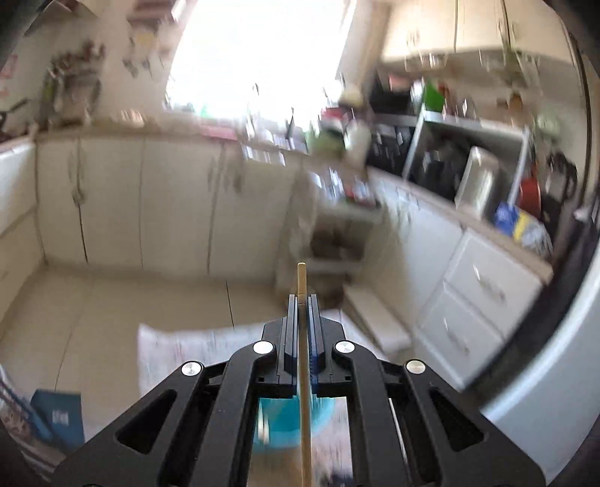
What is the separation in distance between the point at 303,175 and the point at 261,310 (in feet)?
2.321

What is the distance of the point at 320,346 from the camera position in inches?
3.19

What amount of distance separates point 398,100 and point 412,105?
16.7 centimetres

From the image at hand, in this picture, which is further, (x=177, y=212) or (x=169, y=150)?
(x=177, y=212)

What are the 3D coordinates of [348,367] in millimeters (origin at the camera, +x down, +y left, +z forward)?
(42, -17, 70)

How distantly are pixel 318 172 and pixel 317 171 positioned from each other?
0.014 metres

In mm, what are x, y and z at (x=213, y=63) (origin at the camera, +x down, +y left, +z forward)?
(-1176, 554, 1092)

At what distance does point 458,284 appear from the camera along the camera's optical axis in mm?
675

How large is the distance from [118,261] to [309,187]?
1050mm

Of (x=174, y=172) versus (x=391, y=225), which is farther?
(x=391, y=225)

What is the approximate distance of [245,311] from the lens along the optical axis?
3.598ft

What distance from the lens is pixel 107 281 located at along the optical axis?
0.913 metres

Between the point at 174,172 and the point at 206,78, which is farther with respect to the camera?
the point at 206,78

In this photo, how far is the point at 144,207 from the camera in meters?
0.879

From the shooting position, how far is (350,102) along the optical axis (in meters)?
1.218

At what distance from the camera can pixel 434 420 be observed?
0.125ft

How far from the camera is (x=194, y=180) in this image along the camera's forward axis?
0.918m
